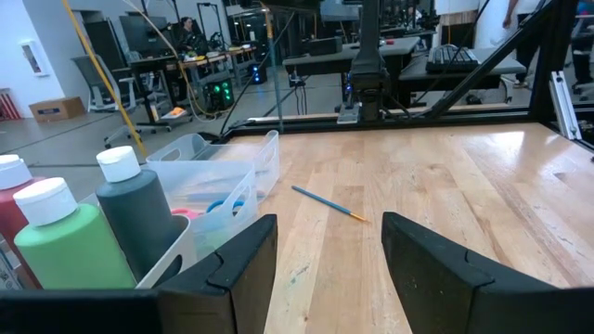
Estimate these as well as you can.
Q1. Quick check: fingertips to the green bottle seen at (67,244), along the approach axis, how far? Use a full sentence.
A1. Along the tool axis, the green bottle seen at (67,244) sits beyond the tool tip by 67 millimetres.

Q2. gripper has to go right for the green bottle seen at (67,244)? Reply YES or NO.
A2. NO

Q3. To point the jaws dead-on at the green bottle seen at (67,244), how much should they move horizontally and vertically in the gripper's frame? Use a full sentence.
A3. The sideways and vertical offset from the gripper's axis to the green bottle seen at (67,244) is 160 millimetres left and 55 millimetres down.

